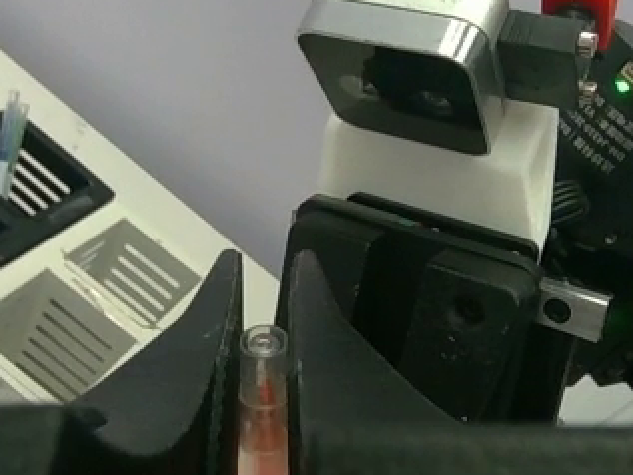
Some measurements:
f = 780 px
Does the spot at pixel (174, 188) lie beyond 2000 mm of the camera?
no
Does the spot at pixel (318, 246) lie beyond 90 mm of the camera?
yes
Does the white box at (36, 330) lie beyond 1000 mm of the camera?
no
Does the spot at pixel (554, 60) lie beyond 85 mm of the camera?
yes
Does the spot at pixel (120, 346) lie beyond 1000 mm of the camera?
no
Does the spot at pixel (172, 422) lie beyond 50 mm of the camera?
yes
